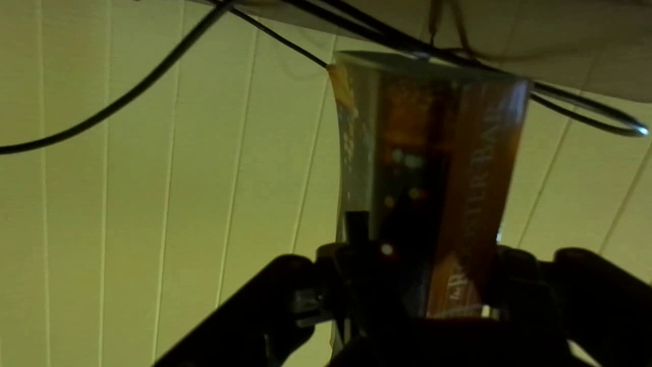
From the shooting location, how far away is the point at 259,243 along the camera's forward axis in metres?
0.456

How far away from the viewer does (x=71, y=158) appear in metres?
0.462

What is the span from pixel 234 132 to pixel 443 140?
344 millimetres

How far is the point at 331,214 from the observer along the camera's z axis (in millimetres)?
430

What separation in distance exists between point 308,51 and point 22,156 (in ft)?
1.277

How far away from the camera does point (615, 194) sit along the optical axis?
1.253ft

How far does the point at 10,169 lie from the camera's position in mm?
481

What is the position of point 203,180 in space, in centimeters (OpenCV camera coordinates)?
(-14.8, -0.6, 44.3)

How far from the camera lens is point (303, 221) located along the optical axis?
438 millimetres

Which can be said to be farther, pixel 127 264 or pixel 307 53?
pixel 127 264

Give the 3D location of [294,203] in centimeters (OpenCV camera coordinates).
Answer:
(-3.9, 2.0, 43.3)

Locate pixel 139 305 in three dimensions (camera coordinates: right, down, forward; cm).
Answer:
(-25.8, 16.4, 51.3)

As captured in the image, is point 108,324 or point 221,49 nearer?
point 221,49

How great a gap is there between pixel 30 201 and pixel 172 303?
0.748 feet

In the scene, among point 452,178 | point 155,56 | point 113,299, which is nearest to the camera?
point 452,178

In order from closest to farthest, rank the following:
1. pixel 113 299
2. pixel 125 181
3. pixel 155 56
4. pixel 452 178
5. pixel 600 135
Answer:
pixel 452 178, pixel 600 135, pixel 155 56, pixel 125 181, pixel 113 299

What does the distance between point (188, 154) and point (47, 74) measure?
18.7cm

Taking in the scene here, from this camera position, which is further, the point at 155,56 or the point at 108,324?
the point at 108,324

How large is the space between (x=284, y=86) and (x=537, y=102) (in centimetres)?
25.5

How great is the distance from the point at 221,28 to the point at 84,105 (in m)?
0.194

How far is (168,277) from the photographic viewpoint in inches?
19.36

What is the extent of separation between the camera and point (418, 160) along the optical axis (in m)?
0.115

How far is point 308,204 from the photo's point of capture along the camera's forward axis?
1.413 ft
